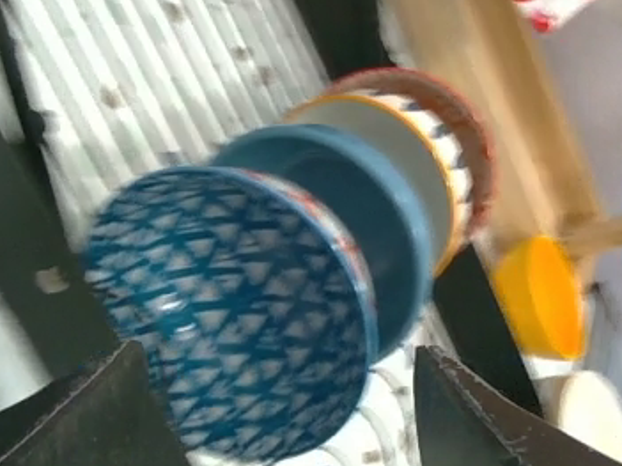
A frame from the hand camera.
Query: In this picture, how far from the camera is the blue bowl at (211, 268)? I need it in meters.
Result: 0.265
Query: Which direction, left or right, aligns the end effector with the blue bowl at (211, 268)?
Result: left
